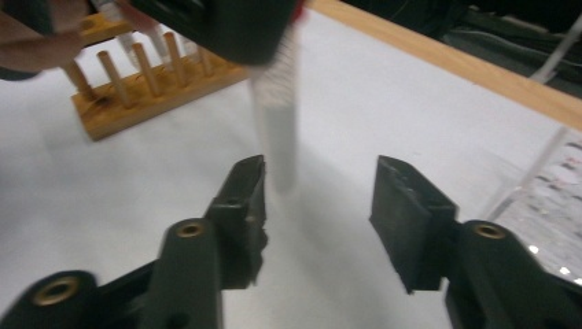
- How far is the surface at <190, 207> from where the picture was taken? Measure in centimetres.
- I'd estimate 24.7 cm.
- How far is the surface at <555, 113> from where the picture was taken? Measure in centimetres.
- Roughly 35.0 cm from the viewpoint.
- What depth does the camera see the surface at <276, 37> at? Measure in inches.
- 2.7 in, roughly.
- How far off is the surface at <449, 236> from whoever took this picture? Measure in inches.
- It's roughly 2.8 in from the lens.
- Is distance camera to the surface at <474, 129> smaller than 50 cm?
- yes
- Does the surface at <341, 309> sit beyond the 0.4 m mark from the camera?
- no
